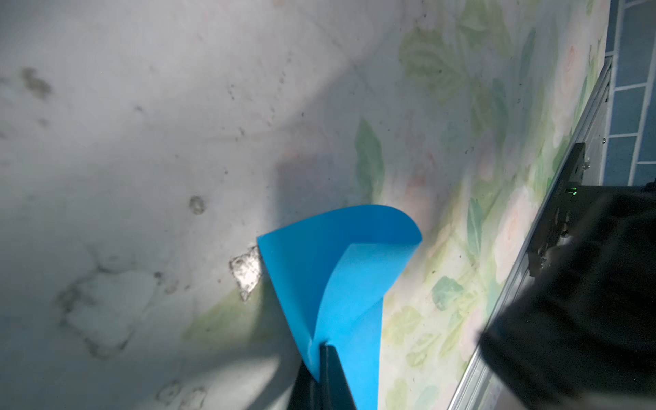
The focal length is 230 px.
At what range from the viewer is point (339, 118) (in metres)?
0.086

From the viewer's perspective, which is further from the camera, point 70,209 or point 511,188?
point 511,188

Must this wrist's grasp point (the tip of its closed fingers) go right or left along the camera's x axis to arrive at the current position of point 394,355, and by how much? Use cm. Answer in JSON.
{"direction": "right", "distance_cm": 4.3}

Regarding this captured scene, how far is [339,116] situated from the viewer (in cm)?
8.6

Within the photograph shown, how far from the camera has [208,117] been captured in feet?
0.200

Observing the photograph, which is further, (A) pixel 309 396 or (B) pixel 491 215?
(B) pixel 491 215

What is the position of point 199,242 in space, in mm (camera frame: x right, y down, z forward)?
(-34, 6, 65)

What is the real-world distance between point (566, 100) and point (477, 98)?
229 mm

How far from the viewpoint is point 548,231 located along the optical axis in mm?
280

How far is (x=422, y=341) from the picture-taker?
0.153m

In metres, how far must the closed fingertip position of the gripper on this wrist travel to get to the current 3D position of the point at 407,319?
0.066

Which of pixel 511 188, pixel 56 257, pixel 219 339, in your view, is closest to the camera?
pixel 56 257

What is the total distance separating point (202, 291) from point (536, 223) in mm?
367

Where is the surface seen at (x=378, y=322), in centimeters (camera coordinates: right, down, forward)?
(2.9, 4.9, 11.6)

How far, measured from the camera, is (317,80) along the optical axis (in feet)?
0.256

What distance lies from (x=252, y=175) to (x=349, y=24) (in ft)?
0.204

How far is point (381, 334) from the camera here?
0.118m

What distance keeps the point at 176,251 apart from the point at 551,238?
1.290ft

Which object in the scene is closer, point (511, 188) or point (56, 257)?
point (56, 257)

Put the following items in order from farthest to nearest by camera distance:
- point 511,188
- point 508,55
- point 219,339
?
1. point 511,188
2. point 508,55
3. point 219,339

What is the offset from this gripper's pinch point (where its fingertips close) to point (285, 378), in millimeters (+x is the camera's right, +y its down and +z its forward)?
(-14, 8, -5)

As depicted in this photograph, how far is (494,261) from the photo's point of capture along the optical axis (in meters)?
0.212

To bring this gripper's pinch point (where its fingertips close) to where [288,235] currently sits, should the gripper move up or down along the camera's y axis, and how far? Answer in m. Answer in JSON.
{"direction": "up", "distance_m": 0.045}

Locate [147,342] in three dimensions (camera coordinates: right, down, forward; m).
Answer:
(-0.046, 0.031, 0.061)

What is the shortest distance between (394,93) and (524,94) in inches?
6.59

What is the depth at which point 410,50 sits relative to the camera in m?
0.102

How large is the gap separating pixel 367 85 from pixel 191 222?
79 mm
